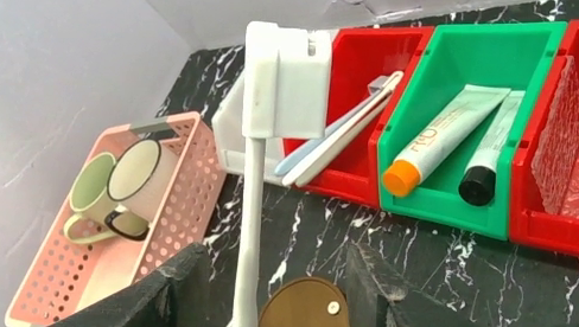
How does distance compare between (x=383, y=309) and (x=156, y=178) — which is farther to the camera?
(x=156, y=178)

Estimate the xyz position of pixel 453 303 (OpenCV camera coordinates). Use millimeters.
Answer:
(136, 117, 417)

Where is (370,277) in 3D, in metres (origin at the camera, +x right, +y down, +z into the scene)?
(0.017, 0.025, 0.109)

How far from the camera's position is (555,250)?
0.372 meters

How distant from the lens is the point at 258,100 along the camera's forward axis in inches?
5.02

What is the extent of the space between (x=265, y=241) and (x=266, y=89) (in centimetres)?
46.0

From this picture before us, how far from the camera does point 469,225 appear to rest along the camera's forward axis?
0.414 metres

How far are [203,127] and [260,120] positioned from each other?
519mm

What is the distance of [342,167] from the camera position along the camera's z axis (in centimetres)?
56.4

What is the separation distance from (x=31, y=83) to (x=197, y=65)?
268mm

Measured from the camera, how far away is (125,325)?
0.270 ft

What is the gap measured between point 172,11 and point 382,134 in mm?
540

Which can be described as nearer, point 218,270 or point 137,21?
point 218,270

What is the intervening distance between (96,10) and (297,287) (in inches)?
21.99

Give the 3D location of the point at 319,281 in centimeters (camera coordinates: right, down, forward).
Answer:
(2.8, 10.9, 46.9)

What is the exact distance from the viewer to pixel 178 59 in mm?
917

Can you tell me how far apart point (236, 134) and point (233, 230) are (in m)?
0.118

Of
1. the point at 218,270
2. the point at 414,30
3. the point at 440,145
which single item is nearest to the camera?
the point at 440,145

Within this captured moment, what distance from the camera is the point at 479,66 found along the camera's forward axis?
1.637ft

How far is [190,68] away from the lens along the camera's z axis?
897mm

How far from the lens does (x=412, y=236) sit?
1.560 ft

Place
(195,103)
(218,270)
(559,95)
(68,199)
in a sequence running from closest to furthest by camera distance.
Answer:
(559,95), (218,270), (68,199), (195,103)

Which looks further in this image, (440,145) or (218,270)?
(218,270)
